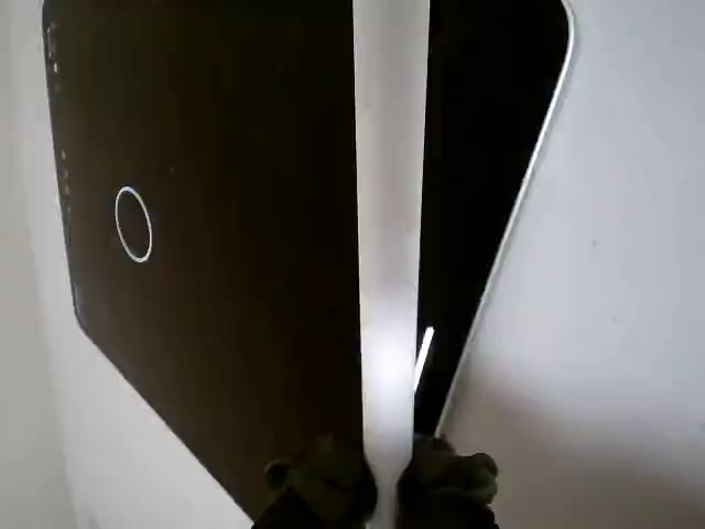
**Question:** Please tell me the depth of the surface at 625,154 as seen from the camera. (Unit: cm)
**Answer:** The depth is 7.4 cm.

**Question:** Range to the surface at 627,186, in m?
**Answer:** The surface at 627,186 sits about 0.075 m away.

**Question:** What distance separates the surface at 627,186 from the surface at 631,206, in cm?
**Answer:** Looks like 0.4 cm.

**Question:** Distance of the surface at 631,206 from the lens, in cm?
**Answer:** Around 7.6 cm.

